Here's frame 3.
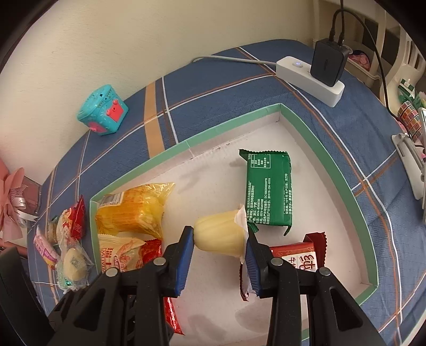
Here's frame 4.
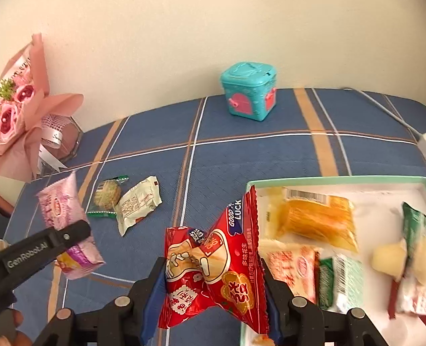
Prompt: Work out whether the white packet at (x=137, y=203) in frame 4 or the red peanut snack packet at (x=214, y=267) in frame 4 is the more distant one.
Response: The white packet, I'd say.

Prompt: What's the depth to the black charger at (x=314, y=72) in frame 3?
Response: The depth is 15.7 cm.

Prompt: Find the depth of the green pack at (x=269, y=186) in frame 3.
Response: 13.4 cm or so.

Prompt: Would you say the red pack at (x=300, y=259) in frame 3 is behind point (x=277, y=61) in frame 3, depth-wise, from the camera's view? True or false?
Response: False.

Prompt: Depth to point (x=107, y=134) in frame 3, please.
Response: That's 27.7 cm.

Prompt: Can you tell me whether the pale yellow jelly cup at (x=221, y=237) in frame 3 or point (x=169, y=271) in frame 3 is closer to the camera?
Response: Looks like point (x=169, y=271) in frame 3.

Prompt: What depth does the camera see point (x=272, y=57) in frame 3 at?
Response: Estimated at 24.5 cm.

